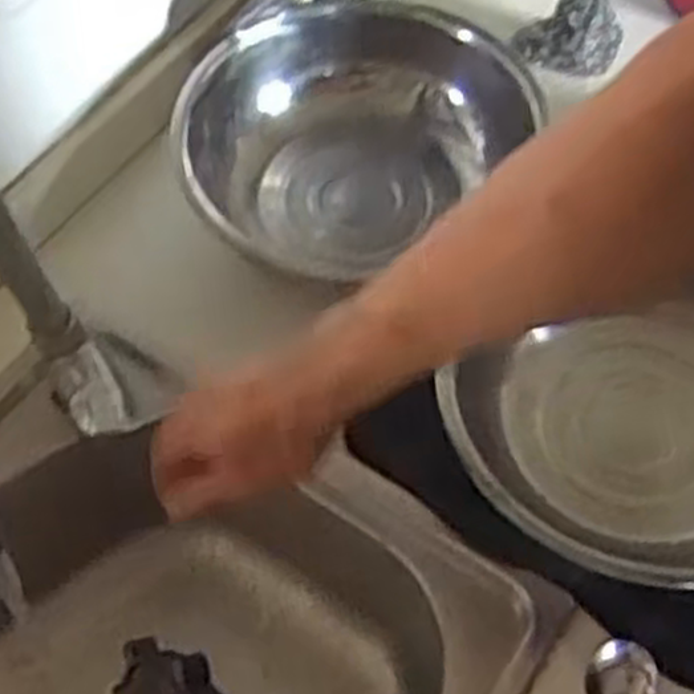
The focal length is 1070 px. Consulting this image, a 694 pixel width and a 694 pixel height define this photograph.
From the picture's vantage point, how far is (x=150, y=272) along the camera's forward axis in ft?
2.77

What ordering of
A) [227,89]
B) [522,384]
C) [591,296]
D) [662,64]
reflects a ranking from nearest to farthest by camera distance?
[662,64] → [591,296] → [522,384] → [227,89]

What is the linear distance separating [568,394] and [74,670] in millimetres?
436

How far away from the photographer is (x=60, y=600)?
822mm

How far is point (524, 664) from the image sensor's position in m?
0.63

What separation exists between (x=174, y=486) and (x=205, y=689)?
0.396ft

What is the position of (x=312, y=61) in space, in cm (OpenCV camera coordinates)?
(-2.7, -22.3, 84.3)

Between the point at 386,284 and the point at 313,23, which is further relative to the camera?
the point at 313,23

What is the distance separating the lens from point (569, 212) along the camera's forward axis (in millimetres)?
458

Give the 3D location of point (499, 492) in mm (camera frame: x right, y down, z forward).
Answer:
(87, 83, 607)

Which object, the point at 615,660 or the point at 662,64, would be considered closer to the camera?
the point at 662,64

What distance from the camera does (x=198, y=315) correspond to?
0.86 m

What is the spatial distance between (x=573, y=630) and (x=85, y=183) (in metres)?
0.48

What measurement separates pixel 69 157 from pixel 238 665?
417 millimetres

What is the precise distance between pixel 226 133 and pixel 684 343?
1.234ft

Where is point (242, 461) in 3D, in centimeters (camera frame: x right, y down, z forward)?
(-5.5, 6.0, 55.6)

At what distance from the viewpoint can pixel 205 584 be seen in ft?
2.80

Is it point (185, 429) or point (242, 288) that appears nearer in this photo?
point (185, 429)

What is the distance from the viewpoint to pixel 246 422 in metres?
0.55

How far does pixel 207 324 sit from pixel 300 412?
13.05 inches

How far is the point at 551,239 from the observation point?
0.47 m

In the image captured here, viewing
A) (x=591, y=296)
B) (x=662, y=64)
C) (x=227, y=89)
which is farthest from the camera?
(x=227, y=89)

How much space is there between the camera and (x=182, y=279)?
2.830 feet
